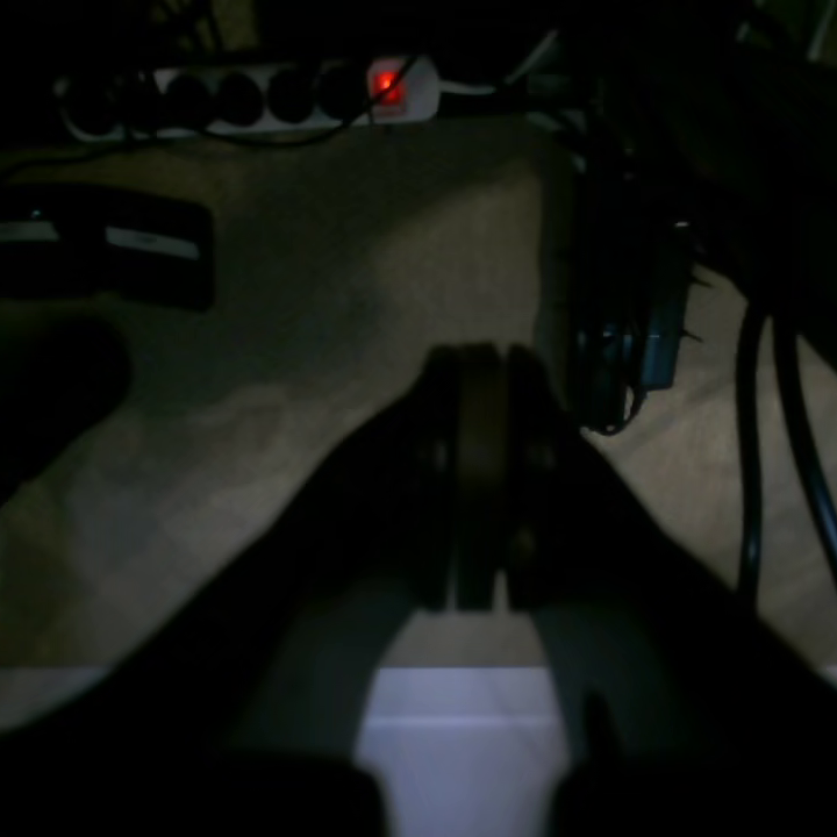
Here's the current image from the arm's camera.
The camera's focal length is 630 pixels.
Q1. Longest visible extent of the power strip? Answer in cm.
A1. approximately 31.4 centimeters

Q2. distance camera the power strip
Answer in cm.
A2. approximately 51.1 centimeters

